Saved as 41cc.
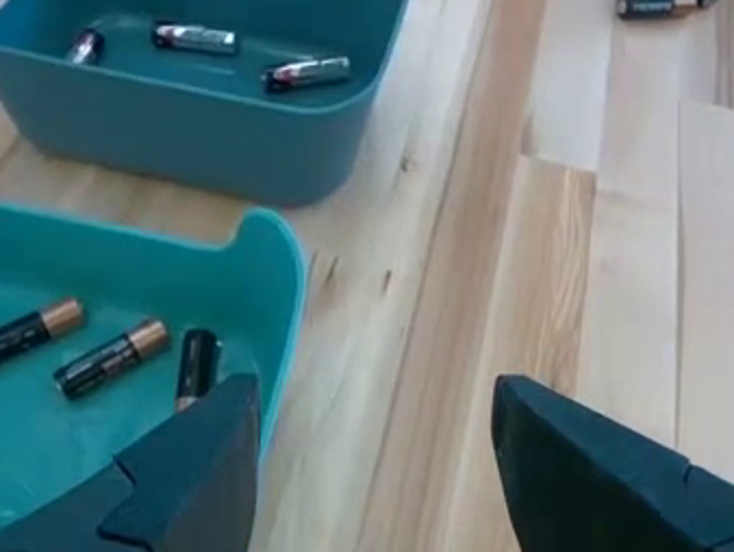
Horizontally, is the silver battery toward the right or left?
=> left
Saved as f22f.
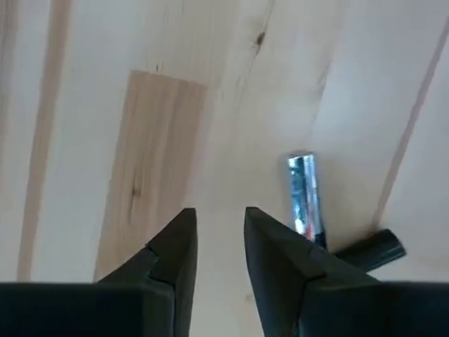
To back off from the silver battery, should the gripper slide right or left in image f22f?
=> left
